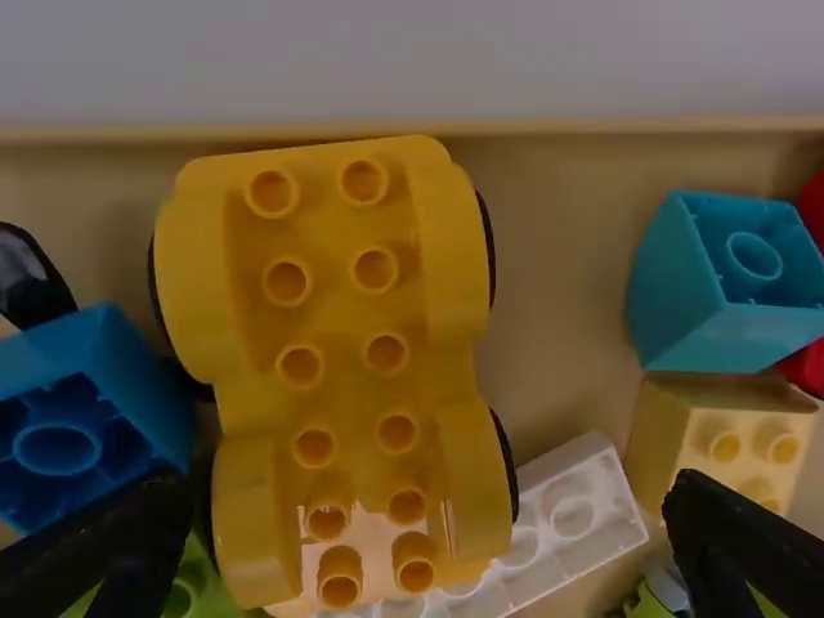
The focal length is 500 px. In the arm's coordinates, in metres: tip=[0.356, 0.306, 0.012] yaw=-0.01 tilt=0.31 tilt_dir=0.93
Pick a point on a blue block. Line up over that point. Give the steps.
Blue block: pixel (124, 386)
Where the gripper would land: (423, 490)
Error right in the picture ≈ -0.052 m
Error up in the picture ≈ 0.022 m
Picture right, in the arm's axes = (cos(yaw), sin(yaw)) = (cos(-0.01), sin(-0.01)) = (1.000, -0.010)
Picture up, in the arm's axes = (-sin(yaw), cos(yaw)) = (0.010, 1.000)
Move = error right · picture right + error up · picture up = -0.052 · (1.000, -0.010) + 0.022 · (0.010, 1.000) = (-0.052, 0.023) m
New position = tip + move = (0.356, 0.306) + (-0.052, 0.023) = (0.304, 0.329) m
Length of the move = √((-0.052)² + 0.023²) = 0.057 m
Lined up already (within 0.02 m)? 0.057 ≥ 0.02, so no
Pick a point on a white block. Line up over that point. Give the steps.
White block: pixel (603, 516)
Where the gripper would land: (423, 490)
Error right in the picture ≈ 0.051 m
Error up in the picture ≈ -0.026 m
Picture right, in the arm's axes = (cos(yaw), sin(yaw)) = (cos(-0.01), sin(-0.01)) = (1.000, -0.010)
Picture up, in the arm's axes = (-sin(yaw), cos(yaw)) = (0.010, 1.000)
Move = error right · picture right + error up · picture up = 0.051 · (1.000, -0.010) + (-0.026) · (0.010, 1.000) = (0.051, -0.027) m
New position = tip + move = (0.356, 0.306) + (0.051, -0.027) = (0.407, 0.279) m
Length of the move = √(0.051² + (-0.027)²) = 0.058 m
Lined up already (within 0.02 m)? 0.058 ≥ 0.02, so no
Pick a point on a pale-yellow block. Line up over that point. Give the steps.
Pale-yellow block: pixel (683, 420)
Where the gripper would land: (423, 490)
Error right in the picture ≈ 0.067 m
Error up in the picture ≈ 0.003 m
Picture right, in the arm's axes = (cos(yaw), sin(yaw)) = (cos(-0.01), sin(-0.01)) = (1.000, -0.010)
Picture up, in the arm's axes = (-sin(yaw), cos(yaw)) = (0.010, 1.000)
Move = error right · picture right + error up · picture up = 0.067 · (1.000, -0.010) + 0.003 · (0.010, 1.000) = (0.067, 0.002) m
New position = tip + move = (0.356, 0.306) + (0.067, 0.002) = (0.423, 0.308) m
Length of the move = √(0.067² + 0.002²) = 0.067 m
Lined up already (within 0.02 m)? 0.067 ≥ 0.02, so no
